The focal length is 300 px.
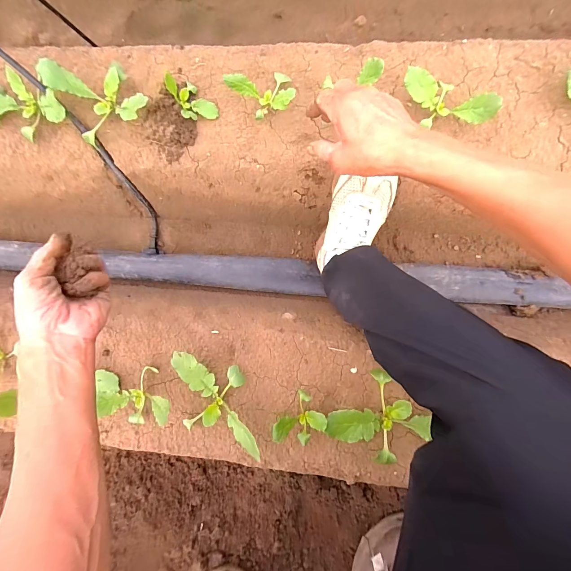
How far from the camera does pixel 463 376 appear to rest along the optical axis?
0.228m

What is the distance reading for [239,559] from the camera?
1.945 feet

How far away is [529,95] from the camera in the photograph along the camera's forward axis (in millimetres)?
458

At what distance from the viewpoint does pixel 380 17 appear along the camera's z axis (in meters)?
0.611

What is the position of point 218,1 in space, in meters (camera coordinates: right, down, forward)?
(-0.145, -0.621, 0.658)

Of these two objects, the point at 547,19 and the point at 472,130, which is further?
the point at 547,19

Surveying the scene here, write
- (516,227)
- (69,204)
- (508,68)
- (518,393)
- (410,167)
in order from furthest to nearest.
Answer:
(69,204), (508,68), (410,167), (516,227), (518,393)

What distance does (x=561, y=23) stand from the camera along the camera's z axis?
0.568 m

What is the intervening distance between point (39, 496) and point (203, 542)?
0.480 metres

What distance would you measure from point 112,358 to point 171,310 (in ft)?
0.408

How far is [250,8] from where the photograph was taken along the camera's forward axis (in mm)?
653

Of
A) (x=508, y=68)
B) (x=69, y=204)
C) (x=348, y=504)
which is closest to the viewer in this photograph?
(x=508, y=68)

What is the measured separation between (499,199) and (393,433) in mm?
371

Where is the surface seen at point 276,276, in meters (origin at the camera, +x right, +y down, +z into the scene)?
(-0.018, -0.019, 0.620)

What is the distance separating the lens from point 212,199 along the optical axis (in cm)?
59.1

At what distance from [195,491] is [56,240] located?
56.1 cm

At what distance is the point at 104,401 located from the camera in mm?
457

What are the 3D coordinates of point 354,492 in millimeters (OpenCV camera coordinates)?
(135, 404, 589)

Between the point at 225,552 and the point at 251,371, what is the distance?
396 millimetres

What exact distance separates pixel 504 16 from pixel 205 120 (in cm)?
62.5

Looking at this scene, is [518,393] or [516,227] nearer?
[518,393]

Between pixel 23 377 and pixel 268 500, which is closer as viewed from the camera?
pixel 23 377

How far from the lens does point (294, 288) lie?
619 millimetres
